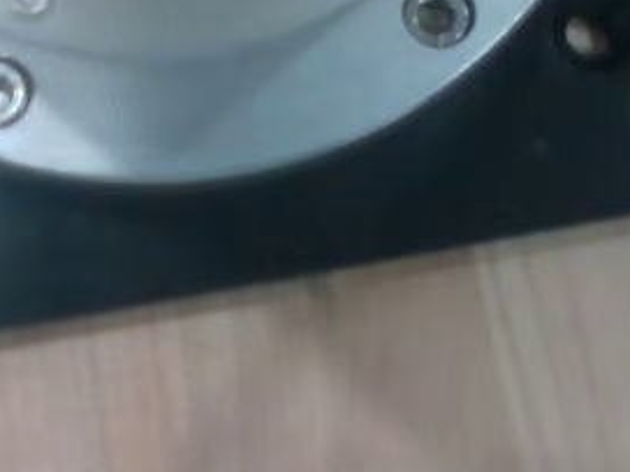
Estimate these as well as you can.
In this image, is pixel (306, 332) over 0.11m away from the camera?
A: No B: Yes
B
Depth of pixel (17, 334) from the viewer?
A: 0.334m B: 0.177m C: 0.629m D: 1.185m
B
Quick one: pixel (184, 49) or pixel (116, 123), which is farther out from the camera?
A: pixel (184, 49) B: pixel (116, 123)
B
